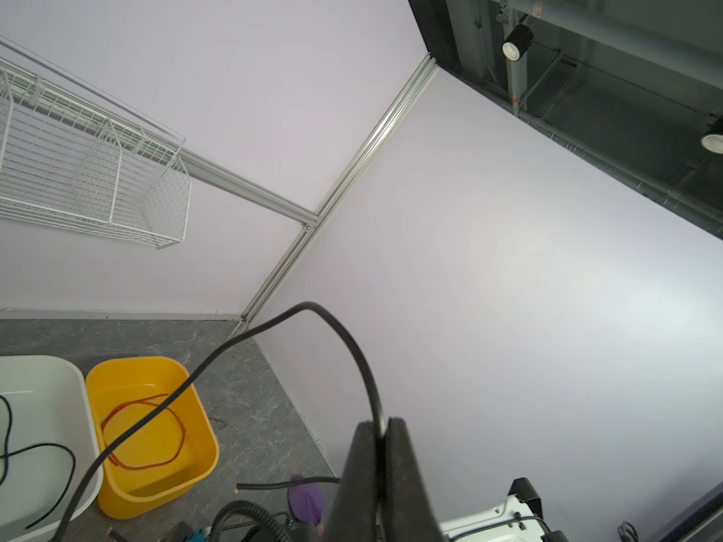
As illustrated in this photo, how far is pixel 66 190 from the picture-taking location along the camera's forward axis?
53.6cm

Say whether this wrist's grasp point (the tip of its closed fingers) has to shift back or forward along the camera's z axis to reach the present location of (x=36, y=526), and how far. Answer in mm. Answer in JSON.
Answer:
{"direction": "forward", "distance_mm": 312}

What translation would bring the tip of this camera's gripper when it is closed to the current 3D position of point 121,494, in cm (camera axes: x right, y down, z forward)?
(-32.5, 23.1, 33.4)

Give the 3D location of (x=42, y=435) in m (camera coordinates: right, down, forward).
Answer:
(-0.471, 0.227, 0.475)

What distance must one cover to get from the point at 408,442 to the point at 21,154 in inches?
26.64

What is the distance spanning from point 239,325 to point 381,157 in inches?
25.89

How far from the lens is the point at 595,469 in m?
0.593

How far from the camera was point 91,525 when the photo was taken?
440 mm

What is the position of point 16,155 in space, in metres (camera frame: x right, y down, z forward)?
(-0.505, -0.159, 0.469)

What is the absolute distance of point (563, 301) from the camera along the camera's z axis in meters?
0.657

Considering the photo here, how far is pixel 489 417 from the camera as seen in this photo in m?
0.694

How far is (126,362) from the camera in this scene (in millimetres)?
580

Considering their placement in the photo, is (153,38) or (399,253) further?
(399,253)

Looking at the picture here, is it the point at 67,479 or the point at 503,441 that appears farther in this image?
the point at 503,441

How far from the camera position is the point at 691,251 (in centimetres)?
56.9

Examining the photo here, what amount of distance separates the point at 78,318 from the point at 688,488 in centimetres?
121.9

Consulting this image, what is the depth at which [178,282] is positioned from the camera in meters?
0.806

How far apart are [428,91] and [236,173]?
1.918 ft

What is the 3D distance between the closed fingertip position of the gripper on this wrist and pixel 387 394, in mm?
763

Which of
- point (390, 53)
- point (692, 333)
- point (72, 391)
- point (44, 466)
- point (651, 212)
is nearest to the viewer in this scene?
point (44, 466)

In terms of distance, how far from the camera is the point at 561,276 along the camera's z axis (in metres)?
0.665

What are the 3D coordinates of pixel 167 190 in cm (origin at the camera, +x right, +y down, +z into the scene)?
(-39.4, -15.3, 63.7)

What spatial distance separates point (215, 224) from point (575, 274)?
0.847 m

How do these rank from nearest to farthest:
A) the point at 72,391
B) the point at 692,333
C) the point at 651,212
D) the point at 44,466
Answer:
the point at 44,466 < the point at 72,391 < the point at 692,333 < the point at 651,212

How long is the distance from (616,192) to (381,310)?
0.603 meters

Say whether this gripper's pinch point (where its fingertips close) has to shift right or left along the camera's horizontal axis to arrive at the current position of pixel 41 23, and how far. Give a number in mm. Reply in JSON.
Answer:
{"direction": "left", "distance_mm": 414}

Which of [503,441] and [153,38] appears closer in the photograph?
[153,38]
